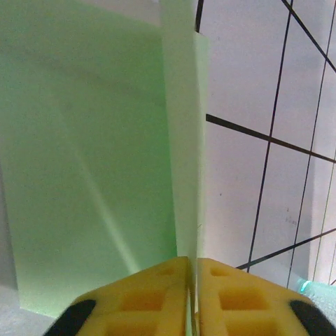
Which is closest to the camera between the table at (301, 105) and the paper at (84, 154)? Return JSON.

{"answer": "paper"}

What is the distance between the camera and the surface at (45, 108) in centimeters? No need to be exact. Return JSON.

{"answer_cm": 9}

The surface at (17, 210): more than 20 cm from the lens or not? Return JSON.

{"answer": false}

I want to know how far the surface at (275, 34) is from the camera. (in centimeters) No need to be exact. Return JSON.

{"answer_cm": 19}

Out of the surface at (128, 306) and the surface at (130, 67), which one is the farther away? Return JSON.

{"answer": "surface at (130, 67)"}

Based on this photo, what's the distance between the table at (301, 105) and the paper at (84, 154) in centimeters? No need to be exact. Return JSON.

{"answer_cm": 21}

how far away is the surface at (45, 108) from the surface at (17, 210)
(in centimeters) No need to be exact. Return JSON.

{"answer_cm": 3}

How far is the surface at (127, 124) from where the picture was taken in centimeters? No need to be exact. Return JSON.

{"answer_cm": 11}

